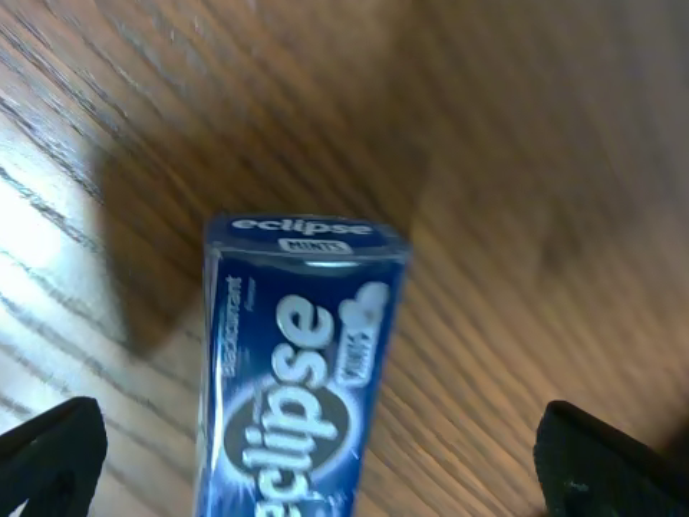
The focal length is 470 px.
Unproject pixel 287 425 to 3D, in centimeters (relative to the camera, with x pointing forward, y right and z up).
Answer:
(9.5, -1.2, -3.4)

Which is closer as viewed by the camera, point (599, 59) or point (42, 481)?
point (42, 481)

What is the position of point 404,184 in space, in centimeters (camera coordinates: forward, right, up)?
(10.7, 1.3, 1.7)

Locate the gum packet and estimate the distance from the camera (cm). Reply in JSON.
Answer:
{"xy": [300, 374], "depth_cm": 9.1}

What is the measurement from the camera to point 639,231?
130 millimetres

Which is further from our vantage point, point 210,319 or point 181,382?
point 181,382

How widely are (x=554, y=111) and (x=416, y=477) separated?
11.0cm

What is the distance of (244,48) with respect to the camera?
0.088 m

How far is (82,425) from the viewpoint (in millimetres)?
90

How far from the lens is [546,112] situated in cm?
10.9

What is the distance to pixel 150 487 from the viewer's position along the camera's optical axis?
0.399ft

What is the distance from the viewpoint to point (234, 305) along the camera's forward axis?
83 millimetres

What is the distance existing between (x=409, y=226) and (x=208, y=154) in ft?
0.159

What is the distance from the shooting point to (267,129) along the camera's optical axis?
95 mm

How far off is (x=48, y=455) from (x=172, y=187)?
0.178 feet

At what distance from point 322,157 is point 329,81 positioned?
1.5cm

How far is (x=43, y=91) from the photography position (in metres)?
0.082

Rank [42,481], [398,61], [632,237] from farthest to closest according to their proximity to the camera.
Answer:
[632,237], [398,61], [42,481]
